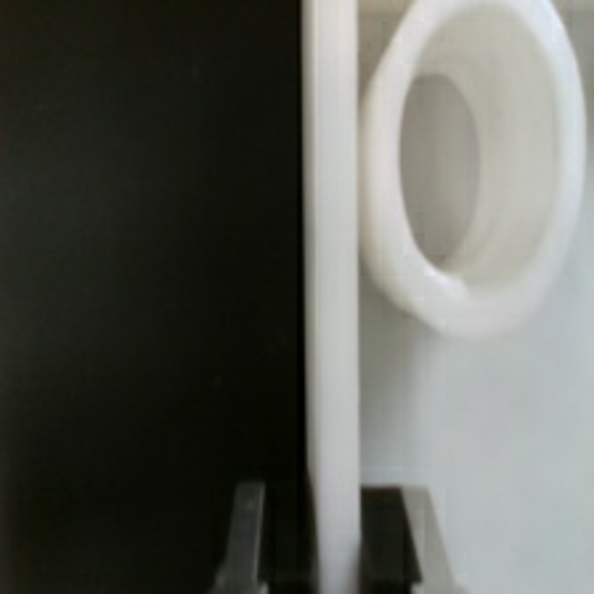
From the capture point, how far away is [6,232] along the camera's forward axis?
0.298 feet

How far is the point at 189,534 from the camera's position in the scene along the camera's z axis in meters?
0.097

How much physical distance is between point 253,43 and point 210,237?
0.026 m

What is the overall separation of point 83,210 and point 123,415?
2.7 centimetres

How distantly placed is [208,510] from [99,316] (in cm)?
3.5

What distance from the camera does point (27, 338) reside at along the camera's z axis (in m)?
0.092

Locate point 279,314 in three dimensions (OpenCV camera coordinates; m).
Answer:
(-0.005, 0.003, 0.097)

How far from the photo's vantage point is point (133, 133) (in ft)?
0.304

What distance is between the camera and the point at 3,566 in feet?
0.307

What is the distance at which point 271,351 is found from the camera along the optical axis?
0.097 metres

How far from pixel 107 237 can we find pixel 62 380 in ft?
0.068

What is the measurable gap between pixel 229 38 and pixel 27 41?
0.141 ft

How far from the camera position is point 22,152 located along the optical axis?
9.1 centimetres

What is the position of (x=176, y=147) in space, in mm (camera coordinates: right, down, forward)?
(-28, -18, 94)

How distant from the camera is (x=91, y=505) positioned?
0.095 meters

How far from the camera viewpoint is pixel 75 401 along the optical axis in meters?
0.094

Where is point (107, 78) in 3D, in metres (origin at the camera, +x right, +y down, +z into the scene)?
(-0.042, -0.026, 0.092)
